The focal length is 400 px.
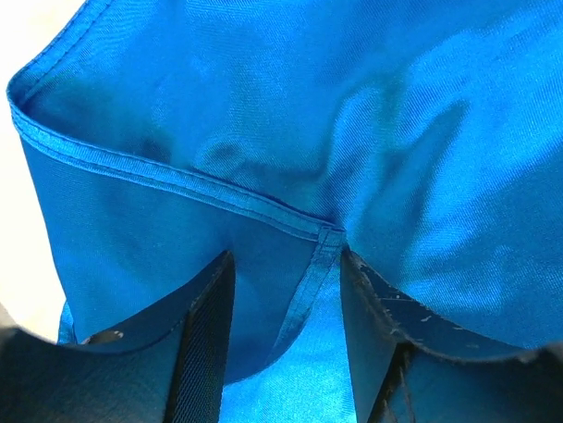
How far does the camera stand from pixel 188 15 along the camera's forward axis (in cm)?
12.6

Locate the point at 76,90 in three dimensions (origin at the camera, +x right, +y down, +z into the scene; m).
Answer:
(-0.071, -0.042, 0.139)

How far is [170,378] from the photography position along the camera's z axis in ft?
0.226

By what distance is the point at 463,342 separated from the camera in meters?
0.067

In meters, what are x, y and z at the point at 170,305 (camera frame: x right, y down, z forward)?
(-0.026, 0.022, 0.095)

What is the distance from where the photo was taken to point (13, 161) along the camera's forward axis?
0.154 meters

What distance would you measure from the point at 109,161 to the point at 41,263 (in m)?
0.071

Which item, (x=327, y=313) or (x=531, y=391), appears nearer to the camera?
(x=531, y=391)

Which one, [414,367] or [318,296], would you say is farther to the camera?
[318,296]

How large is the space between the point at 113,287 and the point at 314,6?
0.393ft

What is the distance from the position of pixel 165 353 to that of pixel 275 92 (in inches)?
3.52

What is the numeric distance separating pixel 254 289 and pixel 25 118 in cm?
9.4

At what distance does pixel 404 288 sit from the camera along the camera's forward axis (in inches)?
5.62

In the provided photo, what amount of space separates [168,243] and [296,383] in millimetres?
77

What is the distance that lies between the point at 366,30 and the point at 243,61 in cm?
3.9

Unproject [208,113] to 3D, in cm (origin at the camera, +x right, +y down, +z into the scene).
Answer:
(-2.4, -3.3, 13.3)

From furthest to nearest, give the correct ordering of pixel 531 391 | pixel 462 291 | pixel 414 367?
pixel 462 291, pixel 414 367, pixel 531 391

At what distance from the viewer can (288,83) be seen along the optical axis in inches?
5.04

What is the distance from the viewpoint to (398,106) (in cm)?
12.7

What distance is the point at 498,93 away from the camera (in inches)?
4.85

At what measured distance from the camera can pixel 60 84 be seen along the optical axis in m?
0.138

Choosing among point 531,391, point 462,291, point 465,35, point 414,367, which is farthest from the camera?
point 462,291

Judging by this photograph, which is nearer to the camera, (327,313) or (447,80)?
(447,80)
